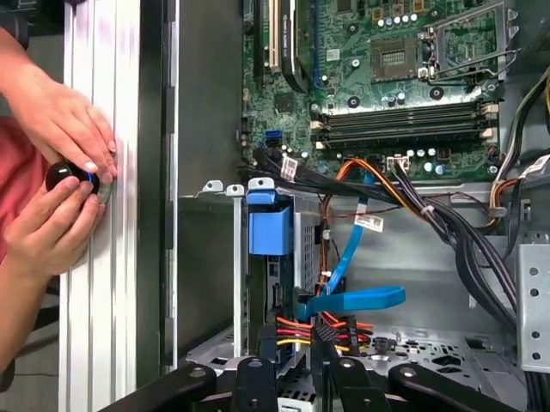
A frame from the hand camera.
> Which object has the greater depth, the spot at x=485, y=287 or the spot at x=229, y=225? Reply in plain English.
Between the spot at x=485, y=287 and the spot at x=229, y=225, the one lying at greater depth is the spot at x=229, y=225.
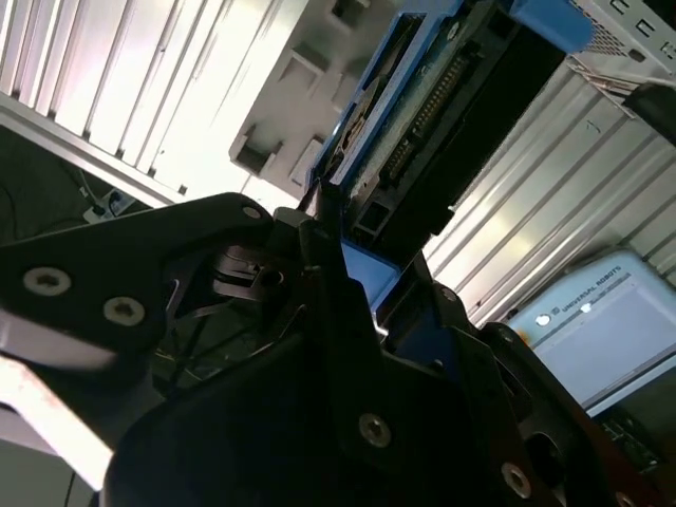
> Which object has the greater depth, the spot at x=308, y=319 or the spot at x=450, y=145? Reply in plain English.
Between the spot at x=308, y=319 and the spot at x=450, y=145, the one lying at greater depth is the spot at x=450, y=145.
